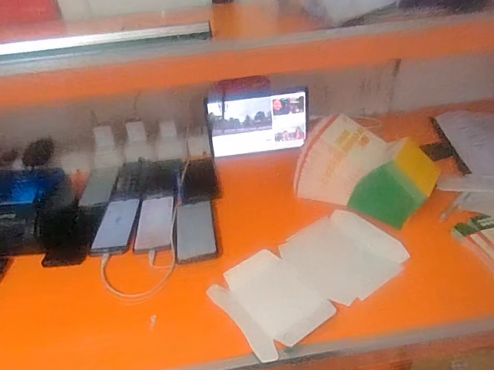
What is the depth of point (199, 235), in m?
0.717
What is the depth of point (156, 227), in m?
0.748
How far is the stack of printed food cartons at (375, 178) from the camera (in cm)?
69.6
